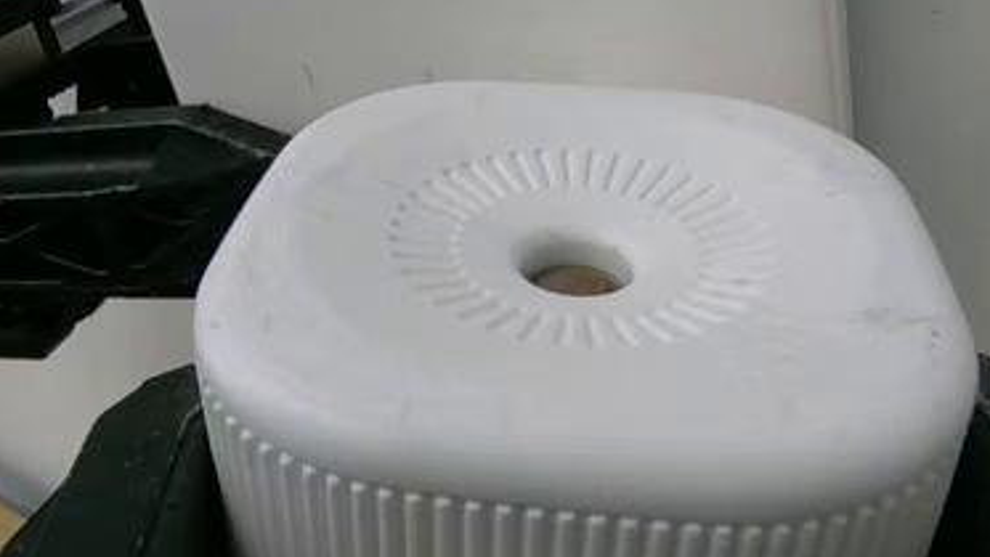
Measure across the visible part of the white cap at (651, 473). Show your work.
Real span ~ 4.9 cm
Endpoints: (213, 439), (944, 497)
Span in the image = sqrt((944 - 213)**2 + (497 - 439)**2) = 733 px
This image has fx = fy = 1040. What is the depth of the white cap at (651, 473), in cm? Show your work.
Distance from the camera = focal length * real span / span in the image = 1040 * 4.9 / 733 = 7.0 cm
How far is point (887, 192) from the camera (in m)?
0.09
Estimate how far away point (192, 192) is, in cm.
13.4
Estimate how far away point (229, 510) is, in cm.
7.6
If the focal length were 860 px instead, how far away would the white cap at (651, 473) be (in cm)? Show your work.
Distance from the camera = focal length * real span / span in the image = 860 * 4.9 / 733 = 5.7 cm
